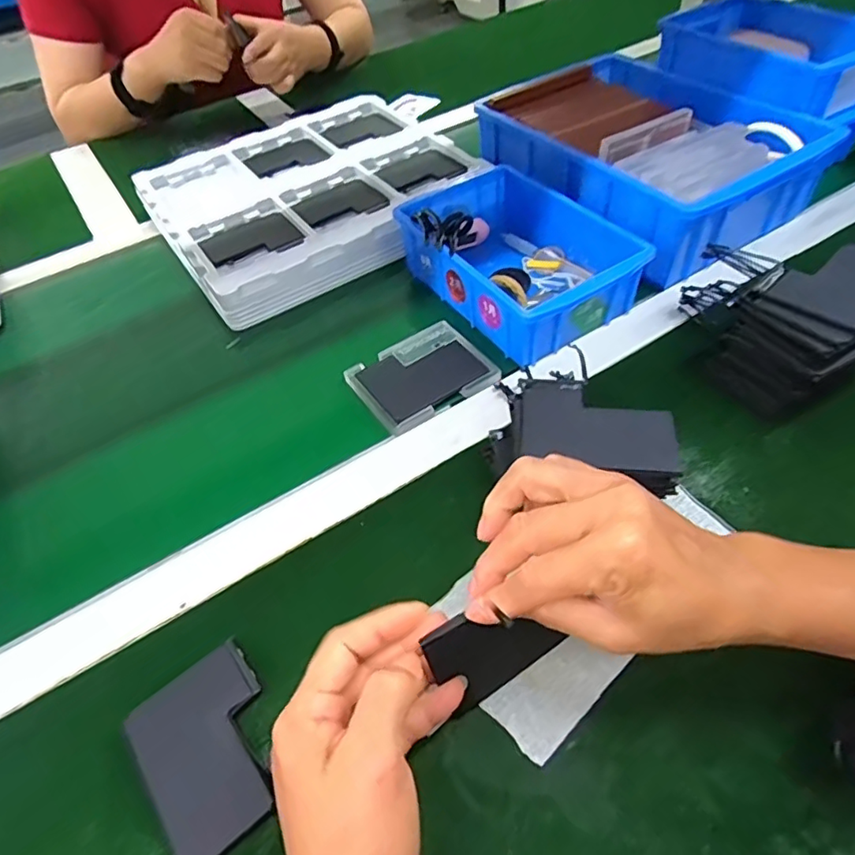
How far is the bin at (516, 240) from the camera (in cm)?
50.4
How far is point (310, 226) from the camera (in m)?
0.612
